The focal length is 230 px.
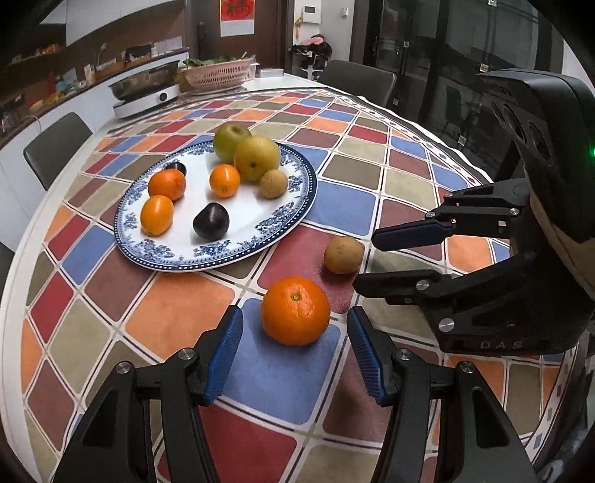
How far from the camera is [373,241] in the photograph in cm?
16.0

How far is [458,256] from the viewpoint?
181mm

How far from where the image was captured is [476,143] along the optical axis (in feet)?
2.846

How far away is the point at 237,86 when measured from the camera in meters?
0.589

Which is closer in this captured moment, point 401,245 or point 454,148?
point 401,245

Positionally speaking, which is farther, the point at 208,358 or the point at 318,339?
the point at 318,339

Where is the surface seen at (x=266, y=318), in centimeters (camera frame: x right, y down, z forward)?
(-1.5, 3.5, 11.7)

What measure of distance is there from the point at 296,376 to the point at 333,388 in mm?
23

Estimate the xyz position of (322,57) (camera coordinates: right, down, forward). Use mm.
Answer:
(245, -1732, 1466)

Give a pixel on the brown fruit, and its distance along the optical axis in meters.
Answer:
[344,255], 0.151 meters

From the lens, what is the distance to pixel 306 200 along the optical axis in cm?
19.5

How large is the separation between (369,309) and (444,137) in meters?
1.476

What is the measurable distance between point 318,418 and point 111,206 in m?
0.306

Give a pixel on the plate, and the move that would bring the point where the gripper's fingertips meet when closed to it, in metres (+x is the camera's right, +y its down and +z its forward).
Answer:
(298,219), offset (0.003, -0.060, 0.047)

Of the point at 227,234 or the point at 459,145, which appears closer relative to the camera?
the point at 227,234

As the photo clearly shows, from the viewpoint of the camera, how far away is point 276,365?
0.404 ft

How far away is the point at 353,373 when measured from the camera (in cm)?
12.1

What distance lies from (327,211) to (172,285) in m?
0.148

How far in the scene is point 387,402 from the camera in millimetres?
61
